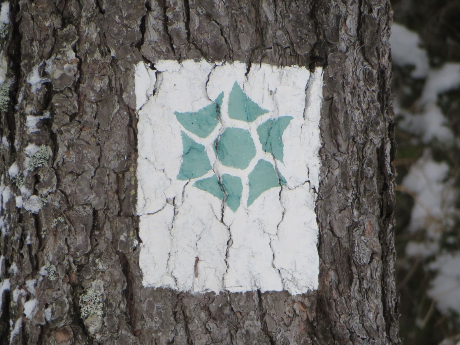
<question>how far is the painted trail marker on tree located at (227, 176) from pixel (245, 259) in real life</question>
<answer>About 5 cm.</answer>
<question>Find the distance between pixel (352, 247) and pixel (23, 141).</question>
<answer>About 22 cm.</answer>
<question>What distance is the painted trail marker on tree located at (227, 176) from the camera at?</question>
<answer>About 34 cm.</answer>
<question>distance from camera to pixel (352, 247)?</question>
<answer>About 36 cm.</answer>
